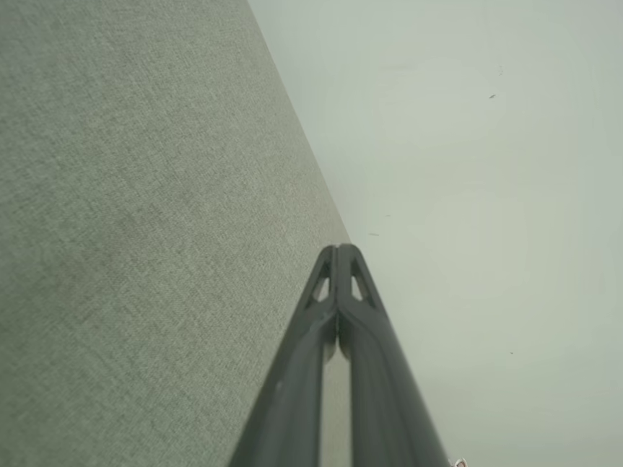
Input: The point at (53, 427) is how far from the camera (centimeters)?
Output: About 12.5 cm.
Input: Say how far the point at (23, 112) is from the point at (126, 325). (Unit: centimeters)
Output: 9.6 cm or so.
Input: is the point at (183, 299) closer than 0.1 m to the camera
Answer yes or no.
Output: No.
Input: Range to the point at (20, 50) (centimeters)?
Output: It's about 14.6 cm away.
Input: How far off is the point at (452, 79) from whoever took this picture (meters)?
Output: It's 0.536 m away.
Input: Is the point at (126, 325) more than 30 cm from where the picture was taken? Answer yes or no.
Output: No.
